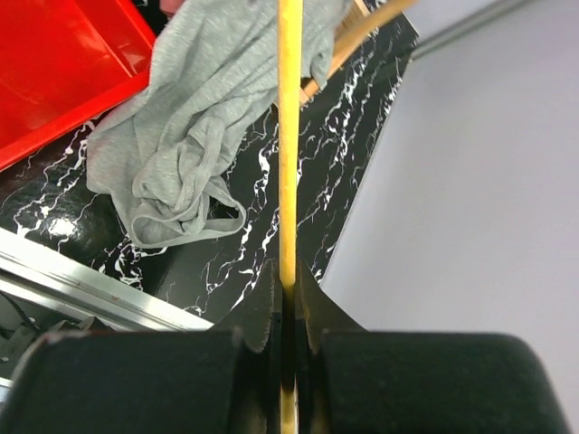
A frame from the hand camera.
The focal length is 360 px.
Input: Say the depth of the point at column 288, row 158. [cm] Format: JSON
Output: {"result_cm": 9.6}
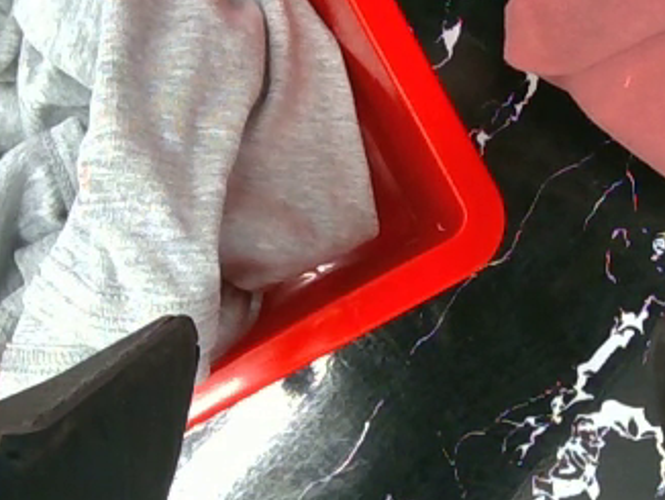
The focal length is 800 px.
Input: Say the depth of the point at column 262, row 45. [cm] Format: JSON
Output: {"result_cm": 27.9}
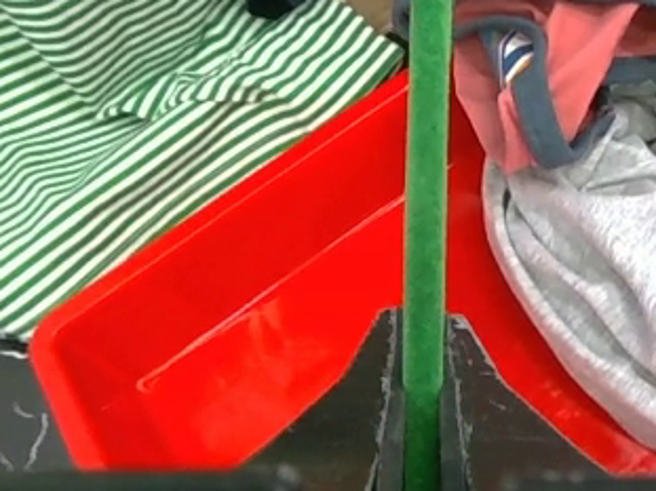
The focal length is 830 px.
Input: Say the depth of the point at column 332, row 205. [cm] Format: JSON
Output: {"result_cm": 48.0}
